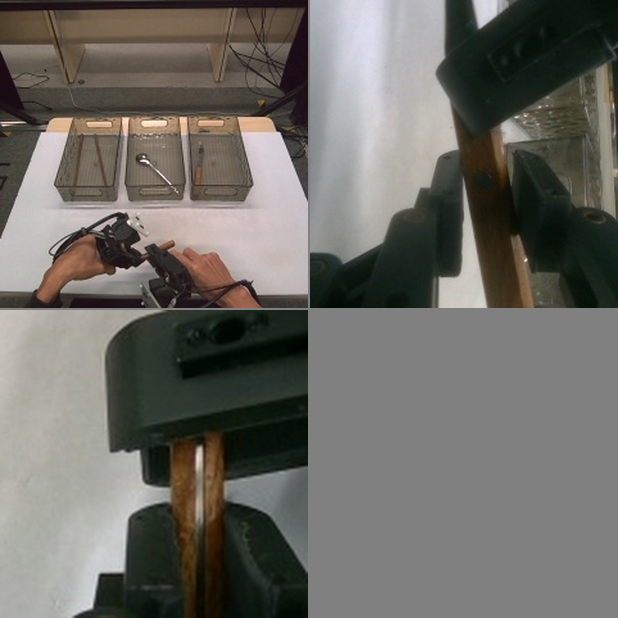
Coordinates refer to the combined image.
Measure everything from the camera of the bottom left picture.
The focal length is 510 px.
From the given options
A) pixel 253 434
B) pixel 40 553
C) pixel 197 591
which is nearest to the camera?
pixel 197 591

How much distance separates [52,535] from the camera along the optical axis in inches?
6.24

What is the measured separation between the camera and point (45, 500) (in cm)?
16.0

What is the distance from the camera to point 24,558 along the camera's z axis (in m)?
0.156

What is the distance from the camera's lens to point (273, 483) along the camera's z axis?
0.557 feet

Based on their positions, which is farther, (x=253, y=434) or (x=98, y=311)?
(x=98, y=311)

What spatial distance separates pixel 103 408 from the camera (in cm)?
16.8

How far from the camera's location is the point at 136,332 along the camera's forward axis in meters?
0.096

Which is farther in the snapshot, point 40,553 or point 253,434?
point 40,553

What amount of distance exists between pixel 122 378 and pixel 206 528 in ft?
0.112

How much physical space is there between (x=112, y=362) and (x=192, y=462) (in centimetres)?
2.7

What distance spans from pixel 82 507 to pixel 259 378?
8.8 centimetres

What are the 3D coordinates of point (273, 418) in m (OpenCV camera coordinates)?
(0.022, -0.008, 0.092)

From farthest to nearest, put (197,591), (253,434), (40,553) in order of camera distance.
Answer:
(40,553) → (253,434) → (197,591)

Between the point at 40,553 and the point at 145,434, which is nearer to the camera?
the point at 145,434

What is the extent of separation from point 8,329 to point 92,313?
0.028 m

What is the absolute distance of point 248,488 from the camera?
0.553 feet

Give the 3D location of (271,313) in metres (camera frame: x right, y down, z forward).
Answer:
(0.019, -0.024, 0.085)

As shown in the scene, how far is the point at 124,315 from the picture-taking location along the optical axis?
6.88 inches

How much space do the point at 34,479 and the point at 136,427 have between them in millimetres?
75

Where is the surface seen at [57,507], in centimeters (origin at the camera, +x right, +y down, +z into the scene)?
(-3.1, 1.4, 16.0)

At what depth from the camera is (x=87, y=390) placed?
168 millimetres
